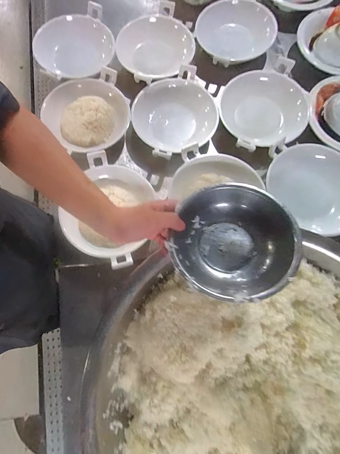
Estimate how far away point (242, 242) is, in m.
0.341
